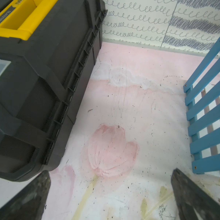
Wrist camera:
Looking through the camera, the toolbox at [14, 75] is about 135 millimetres away.
Relative to the jaws, the side-to-side position of the toolbox at [14, 75] is 107 millimetres to the left.
